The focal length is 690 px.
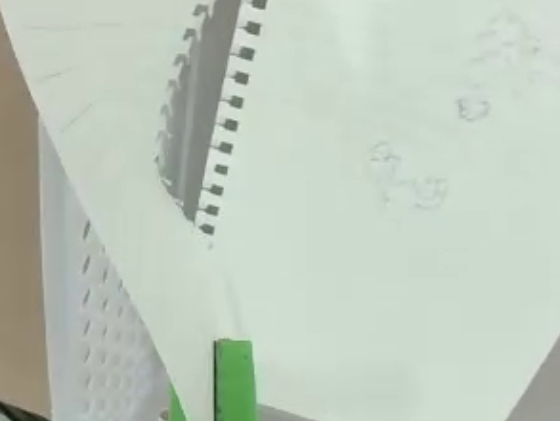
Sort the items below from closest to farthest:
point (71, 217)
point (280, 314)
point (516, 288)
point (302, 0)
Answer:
point (71, 217) → point (302, 0) → point (516, 288) → point (280, 314)

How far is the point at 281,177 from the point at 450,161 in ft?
0.18

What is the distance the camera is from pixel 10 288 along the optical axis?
0.939 ft

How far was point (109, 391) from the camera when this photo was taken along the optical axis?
0.752ft

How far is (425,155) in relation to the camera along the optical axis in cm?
21.8

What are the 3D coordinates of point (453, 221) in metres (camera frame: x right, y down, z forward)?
(0.058, 0.003, 0.227)

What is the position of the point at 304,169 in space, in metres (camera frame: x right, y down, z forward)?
(0.008, -0.014, 0.228)

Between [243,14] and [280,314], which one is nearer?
[243,14]

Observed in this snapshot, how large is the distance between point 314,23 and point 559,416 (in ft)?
0.59

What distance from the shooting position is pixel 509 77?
0.658 ft

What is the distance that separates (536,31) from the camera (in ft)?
0.63

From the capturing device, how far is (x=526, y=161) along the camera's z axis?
0.21 m

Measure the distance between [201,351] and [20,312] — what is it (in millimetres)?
181

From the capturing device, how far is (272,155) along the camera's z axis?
0.748ft

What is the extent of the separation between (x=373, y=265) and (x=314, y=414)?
0.08m

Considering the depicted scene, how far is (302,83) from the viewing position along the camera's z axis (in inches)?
8.43

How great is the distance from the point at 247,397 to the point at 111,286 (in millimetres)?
92

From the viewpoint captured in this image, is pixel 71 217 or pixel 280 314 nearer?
pixel 71 217

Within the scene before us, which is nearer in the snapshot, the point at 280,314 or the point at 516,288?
the point at 516,288

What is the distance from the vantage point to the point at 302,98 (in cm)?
21.6

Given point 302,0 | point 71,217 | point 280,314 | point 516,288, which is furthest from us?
point 280,314

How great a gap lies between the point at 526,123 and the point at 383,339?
3.87 inches

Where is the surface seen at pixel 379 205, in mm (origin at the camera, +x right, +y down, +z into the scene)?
(33, -2, 230)
